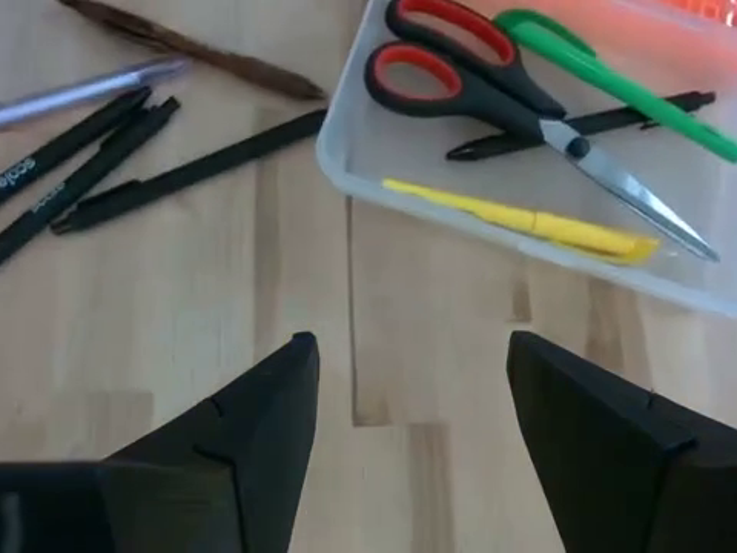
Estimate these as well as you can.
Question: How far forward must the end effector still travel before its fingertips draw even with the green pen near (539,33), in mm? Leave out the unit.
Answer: 184

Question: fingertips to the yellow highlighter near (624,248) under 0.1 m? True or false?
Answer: False.

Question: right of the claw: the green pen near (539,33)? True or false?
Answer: True.

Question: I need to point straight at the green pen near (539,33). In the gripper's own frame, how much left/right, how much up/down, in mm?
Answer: 71 right, then 81 up

